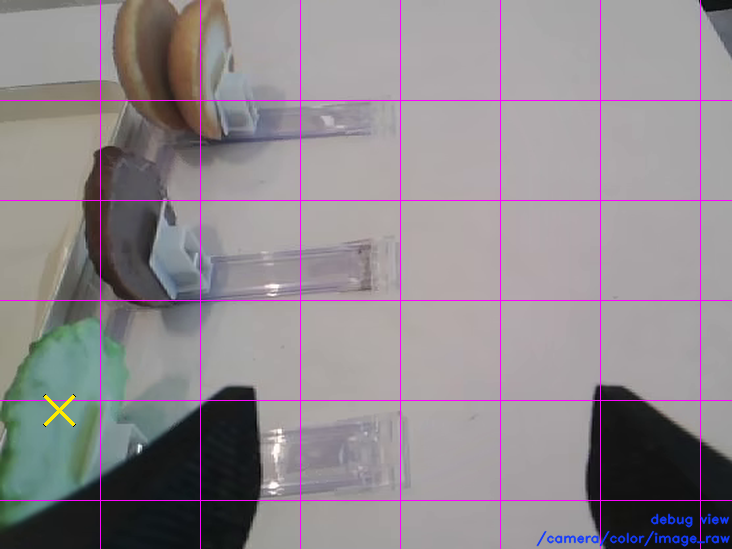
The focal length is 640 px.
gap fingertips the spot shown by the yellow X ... 21.9 centimetres
